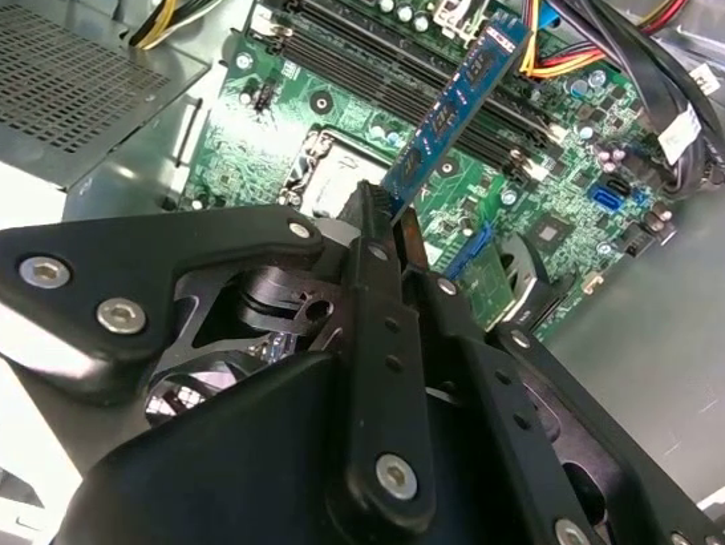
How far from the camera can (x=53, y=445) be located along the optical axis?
6.6cm

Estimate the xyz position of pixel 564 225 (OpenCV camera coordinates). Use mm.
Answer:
(114, -27, 301)

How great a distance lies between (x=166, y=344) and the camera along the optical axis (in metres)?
0.074

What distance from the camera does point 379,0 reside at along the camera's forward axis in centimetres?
23.4

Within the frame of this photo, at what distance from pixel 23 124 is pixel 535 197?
243 mm

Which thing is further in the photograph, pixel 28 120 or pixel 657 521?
pixel 28 120

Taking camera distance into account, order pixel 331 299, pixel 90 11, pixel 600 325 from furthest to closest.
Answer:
1. pixel 600 325
2. pixel 90 11
3. pixel 331 299

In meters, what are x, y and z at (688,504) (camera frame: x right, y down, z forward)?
(0.057, 0.041, 0.095)

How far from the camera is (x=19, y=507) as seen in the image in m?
0.204

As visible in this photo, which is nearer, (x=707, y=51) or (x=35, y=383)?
(x=35, y=383)

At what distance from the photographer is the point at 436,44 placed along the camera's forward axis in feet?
0.811

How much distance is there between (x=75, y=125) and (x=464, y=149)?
184 millimetres

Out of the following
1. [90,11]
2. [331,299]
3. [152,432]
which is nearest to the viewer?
[152,432]

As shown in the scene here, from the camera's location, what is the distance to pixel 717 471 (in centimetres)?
21.7

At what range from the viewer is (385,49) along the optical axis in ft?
0.802

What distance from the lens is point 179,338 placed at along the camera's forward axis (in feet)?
0.318

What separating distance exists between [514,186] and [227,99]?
160 millimetres

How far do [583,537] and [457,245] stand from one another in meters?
0.248

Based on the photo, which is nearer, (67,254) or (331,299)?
(67,254)

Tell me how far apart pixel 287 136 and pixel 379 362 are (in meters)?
0.215

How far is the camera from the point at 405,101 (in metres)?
0.260

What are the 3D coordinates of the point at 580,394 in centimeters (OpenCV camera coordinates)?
(4.6, 2.6, 11.4)
